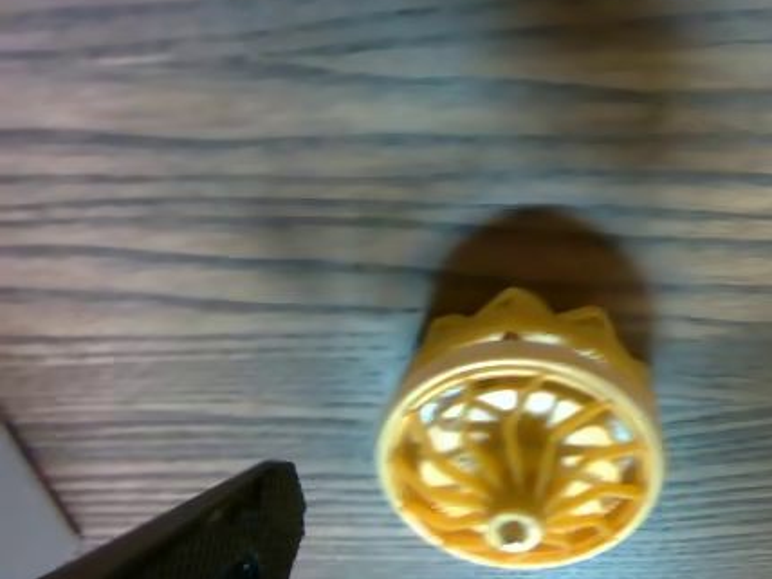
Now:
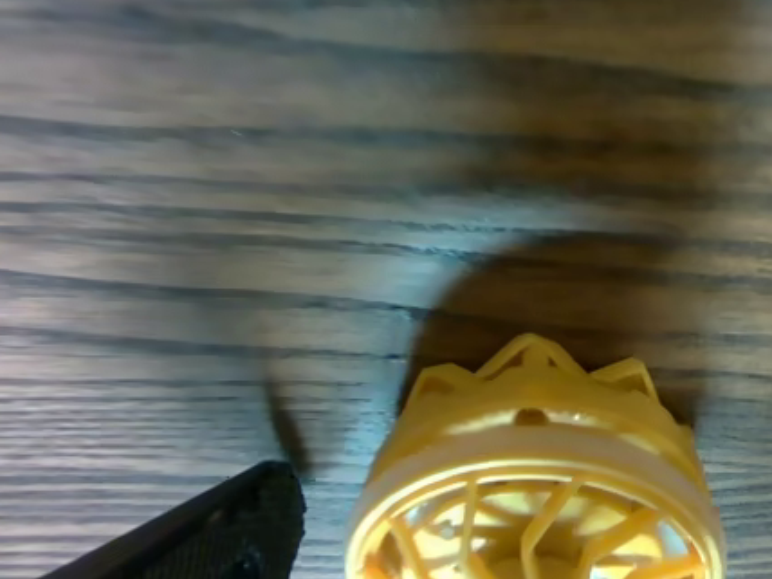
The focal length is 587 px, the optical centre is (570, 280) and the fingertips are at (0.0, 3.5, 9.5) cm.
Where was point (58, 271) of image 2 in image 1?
[168, 249]
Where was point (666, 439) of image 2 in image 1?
[618, 361]
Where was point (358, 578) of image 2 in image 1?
[387, 465]
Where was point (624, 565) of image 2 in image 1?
[582, 453]
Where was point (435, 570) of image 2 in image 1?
[447, 459]
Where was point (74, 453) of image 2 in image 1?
[169, 399]
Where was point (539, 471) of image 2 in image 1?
[514, 369]
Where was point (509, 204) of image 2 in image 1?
[492, 187]
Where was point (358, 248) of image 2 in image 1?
[382, 223]
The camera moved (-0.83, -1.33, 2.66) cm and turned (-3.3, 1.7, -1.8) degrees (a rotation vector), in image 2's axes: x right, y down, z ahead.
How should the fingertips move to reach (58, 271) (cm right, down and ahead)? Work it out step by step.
Match in image 1: (168, 249)
Lens distortion: small
Corrected for the turn = (168, 249) rotated by (3.3, -1.7, 1.8) degrees = (141, 201)
Shift in x = 141 - 58 = 83 px
Pixels from centre = 141 - 570 = -429 px
Depth = (focal length * move right - pixels from centre * move ahead) / shift = (587 * (-0.83) - (-429) * 2.66) / 83 = (-487.21 - (-1141.14)) / 83 = 653.93 / 83 = 7.9 cm
Right of the camera = (x - centre x) * depth / focal length = (58 - 570) * 7.9 / 587 = -6.9 cm
Down from the camera = (y - centre y) * depth / focal length = (271 - 280) * 7.9 / 587 = -0.1 cm
Offset = (right, down, depth) - fingertips = (-6.9, -0.1, 7.9) - (0.0, 3.5, 9.5) = (-6.9, -3.6, -1.6) cm
Between the fingers? no
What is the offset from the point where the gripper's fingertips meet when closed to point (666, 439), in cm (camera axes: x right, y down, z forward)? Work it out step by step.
Match in image 1: (618, 361)
Lens distortion: small
Corrected for the turn = (618, 361) rotated by (3.3, -1.7, 1.8) degrees = (598, 328)
Shift in y = 328 - 439 = -111 px
Pixels from centre = 328 - 280 = 48 px
Depth = (focal length * move down - pixels from centre * move ahead) / shift = (587 * (-1.33) - 48 * 2.66) / (-111) = (-780.71 - 127.68) / (-111) = -908.39 / (-111) = 8.2 cm
Right of the camera = (x - centre x) * depth / focal length = (666 - 570) * 8.2 / 587 = 1.3 cm
Down from the camera = (y - centre y) * depth / focal length = (439 - 280) * 8.2 / 587 = 2.2 cm
Offset = (right, down, depth) - fingertips = (1.3, 2.2, 8.2) - (0.0, 3.5, 9.5) = (1.3, -1.3, -1.3) cm
Between the fingers? maybe
